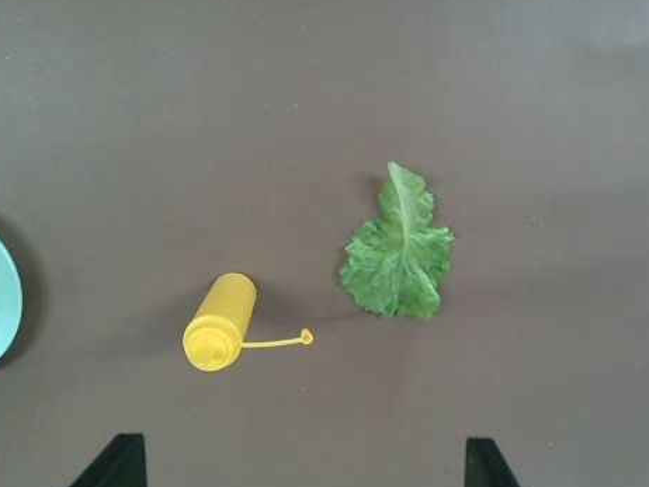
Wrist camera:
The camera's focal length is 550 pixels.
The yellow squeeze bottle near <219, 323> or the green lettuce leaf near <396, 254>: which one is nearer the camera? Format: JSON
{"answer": "yellow squeeze bottle"}
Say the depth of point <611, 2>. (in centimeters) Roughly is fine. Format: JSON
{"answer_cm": 53}
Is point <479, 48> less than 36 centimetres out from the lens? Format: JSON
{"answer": false}
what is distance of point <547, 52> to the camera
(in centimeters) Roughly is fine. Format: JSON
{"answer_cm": 54}
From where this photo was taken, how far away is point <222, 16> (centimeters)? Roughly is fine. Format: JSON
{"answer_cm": 52}
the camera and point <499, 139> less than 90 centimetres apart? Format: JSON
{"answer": true}
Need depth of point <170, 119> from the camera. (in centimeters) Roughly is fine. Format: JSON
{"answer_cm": 54}
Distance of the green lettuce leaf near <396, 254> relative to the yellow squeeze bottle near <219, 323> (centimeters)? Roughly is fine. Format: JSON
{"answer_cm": 21}
